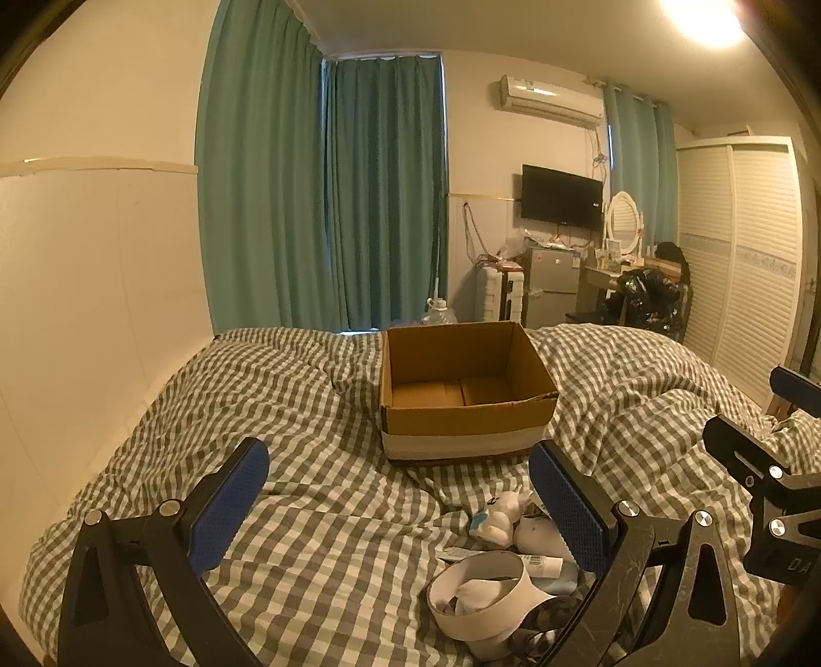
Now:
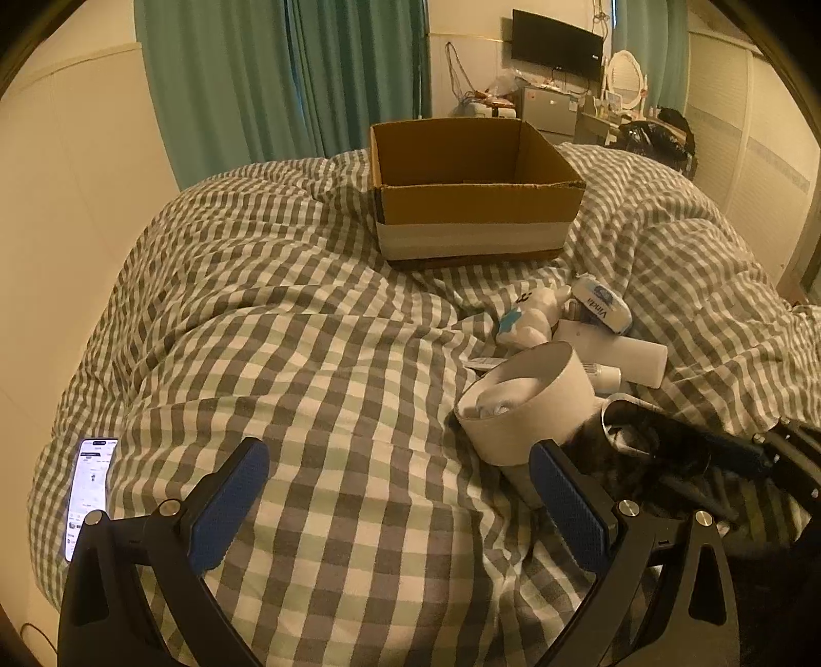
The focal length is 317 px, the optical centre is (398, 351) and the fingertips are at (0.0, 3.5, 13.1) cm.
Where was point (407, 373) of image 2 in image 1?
[390, 561]
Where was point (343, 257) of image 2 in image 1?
[352, 458]
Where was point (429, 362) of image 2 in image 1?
[409, 553]
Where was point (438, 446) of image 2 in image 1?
[406, 611]
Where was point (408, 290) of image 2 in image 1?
[403, 487]
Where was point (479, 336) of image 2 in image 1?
[454, 530]
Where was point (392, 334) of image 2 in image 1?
[383, 533]
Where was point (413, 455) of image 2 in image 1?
[387, 616]
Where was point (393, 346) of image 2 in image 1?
[382, 540]
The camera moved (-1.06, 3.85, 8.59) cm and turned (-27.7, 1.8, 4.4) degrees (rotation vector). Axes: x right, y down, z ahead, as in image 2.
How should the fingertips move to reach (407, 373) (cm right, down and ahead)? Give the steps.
Match in image 1: (390, 561)
Lens distortion: too large to triangulate
Depth by eye: about 18.6 cm
Right of the camera = (x - centre x) * depth / focal length = (407 - 398) * 18.6 / 317 = 0.5 cm
Down from the camera = (y - centre y) * depth / focal length = (373 - 351) * 18.6 / 317 = 1.3 cm
Offset = (right, down, depth) - fingertips = (0.5, 1.3, 18.6) - (0.0, 3.5, 13.1) = (0.5, -2.2, 5.5) cm
Between the fingers? no
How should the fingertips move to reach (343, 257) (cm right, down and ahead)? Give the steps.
Match in image 1: (352, 458)
Lens distortion: too large to triangulate
Depth by eye: about 29.2 cm
Right of the camera: about -5.3 cm
Down from the camera: about -9.0 cm
Offset = (right, down, depth) - fingertips = (-5.3, -9.0, 29.2) - (0.0, 3.5, 13.1) = (-5.3, -12.5, 16.1) cm
Between the fingers? no
